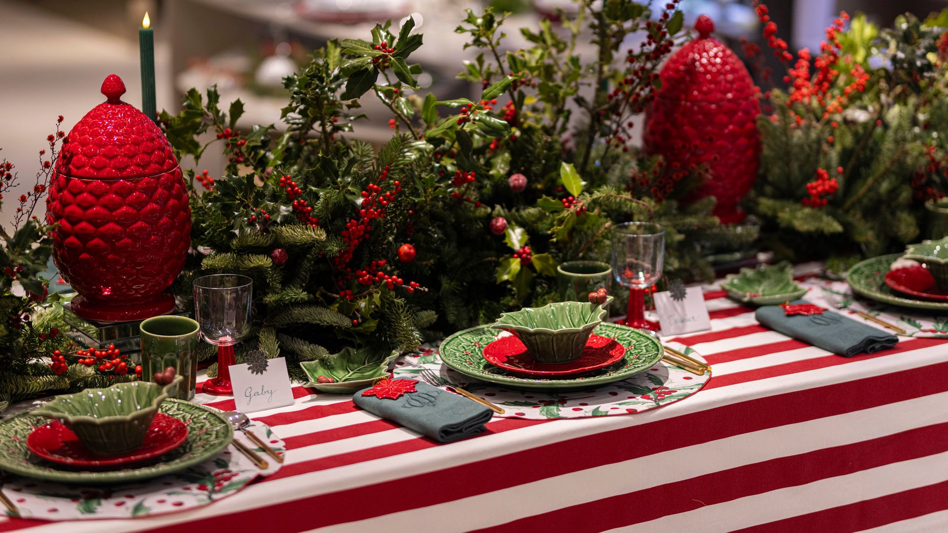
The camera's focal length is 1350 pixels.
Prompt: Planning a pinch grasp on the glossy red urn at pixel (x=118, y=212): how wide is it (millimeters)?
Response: 187 millimeters

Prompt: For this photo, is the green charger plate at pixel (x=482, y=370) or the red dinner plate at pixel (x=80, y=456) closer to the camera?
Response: the red dinner plate

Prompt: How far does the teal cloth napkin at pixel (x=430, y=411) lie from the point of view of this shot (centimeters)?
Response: 171.5 centimeters

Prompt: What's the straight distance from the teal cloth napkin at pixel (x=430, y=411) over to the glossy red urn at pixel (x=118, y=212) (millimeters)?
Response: 480 millimeters

